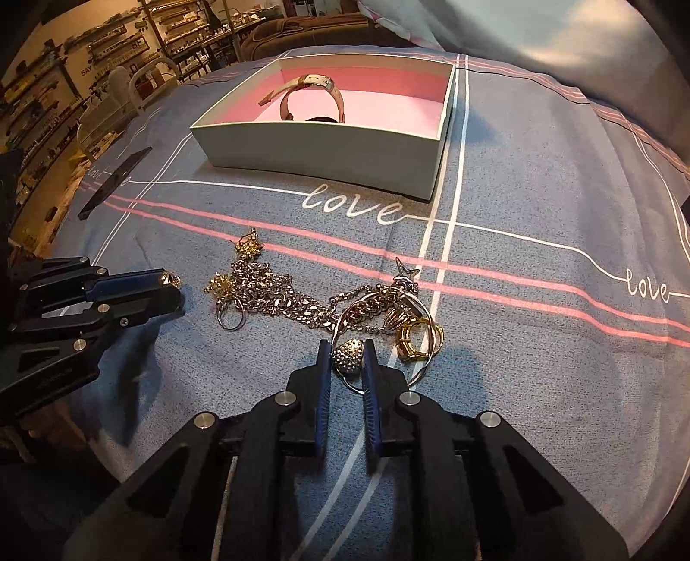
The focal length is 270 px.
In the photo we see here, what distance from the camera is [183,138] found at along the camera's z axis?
278mm

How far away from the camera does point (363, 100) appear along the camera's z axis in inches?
9.06

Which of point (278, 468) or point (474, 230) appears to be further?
point (474, 230)

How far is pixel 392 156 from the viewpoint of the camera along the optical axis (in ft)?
0.466

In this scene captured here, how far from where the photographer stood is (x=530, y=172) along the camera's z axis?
163mm

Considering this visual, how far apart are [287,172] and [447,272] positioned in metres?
0.138

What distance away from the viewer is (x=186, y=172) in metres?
0.227

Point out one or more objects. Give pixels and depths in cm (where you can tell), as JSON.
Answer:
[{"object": "watch", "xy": [311, 93], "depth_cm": 25.2}, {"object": "box", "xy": [328, 147], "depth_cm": 15.4}, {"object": "gold ring", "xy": [416, 341]}]

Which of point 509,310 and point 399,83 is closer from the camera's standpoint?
point 509,310

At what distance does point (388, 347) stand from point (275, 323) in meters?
0.061

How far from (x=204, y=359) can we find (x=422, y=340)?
0.119 m

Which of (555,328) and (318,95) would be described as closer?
(555,328)

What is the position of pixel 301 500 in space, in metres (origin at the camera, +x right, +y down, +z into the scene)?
(-0.020, 0.102, 0.089)

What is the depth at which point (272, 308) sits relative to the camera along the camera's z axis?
14.1 centimetres

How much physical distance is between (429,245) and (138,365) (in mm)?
206

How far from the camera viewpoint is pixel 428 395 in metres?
0.111

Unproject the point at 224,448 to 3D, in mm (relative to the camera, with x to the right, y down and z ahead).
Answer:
(-36, 51, 61)

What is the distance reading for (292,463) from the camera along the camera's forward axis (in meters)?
0.099
